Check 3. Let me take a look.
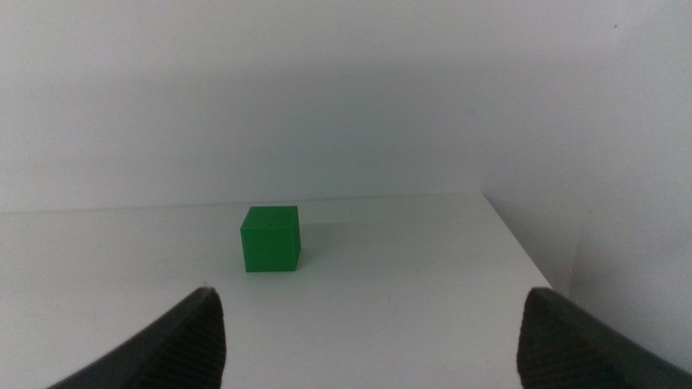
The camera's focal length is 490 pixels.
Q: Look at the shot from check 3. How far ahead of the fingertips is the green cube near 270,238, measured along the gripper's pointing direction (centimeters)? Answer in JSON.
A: {"result_cm": 33.3}
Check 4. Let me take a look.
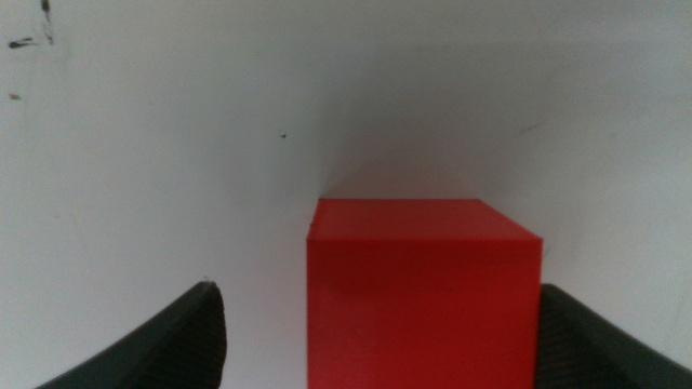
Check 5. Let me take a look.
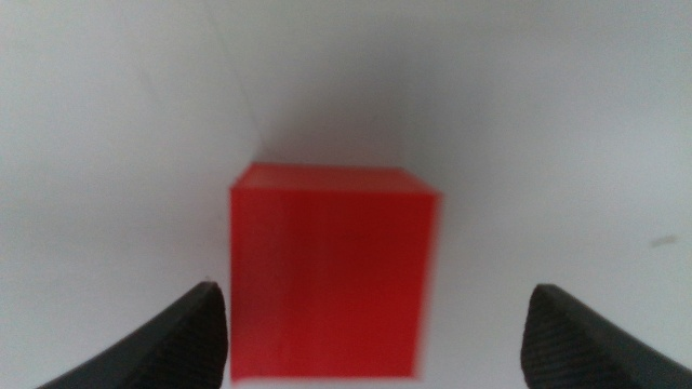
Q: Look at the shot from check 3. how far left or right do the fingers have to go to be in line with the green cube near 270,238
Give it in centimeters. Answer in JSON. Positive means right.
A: {"right_cm": -8.2}
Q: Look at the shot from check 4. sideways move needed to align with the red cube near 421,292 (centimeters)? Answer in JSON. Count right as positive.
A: {"right_cm": 1.0}
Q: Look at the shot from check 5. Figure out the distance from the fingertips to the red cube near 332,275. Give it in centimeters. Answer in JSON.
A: {"result_cm": 1.8}
